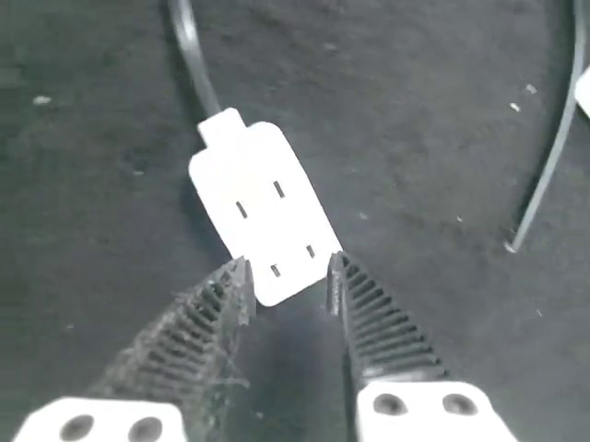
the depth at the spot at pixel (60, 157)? Around 0.123 metres.
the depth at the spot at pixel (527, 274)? Around 0.164 metres.
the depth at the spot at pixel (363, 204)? Around 0.144 metres.
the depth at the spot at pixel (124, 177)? Around 0.127 metres.
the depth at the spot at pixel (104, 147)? Around 0.124 metres.
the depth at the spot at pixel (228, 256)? Around 0.138 metres.
